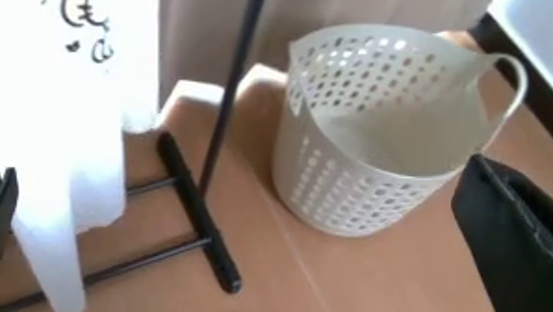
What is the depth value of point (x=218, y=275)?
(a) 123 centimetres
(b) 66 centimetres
a
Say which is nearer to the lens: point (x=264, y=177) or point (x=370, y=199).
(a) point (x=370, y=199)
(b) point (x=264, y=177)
a
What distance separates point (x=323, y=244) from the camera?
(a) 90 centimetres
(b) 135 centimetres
b
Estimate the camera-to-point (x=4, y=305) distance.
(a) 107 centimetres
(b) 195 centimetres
a
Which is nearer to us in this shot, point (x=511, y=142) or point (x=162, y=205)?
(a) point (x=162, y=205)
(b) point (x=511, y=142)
a
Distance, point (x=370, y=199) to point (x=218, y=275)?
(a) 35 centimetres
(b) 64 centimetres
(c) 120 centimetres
a
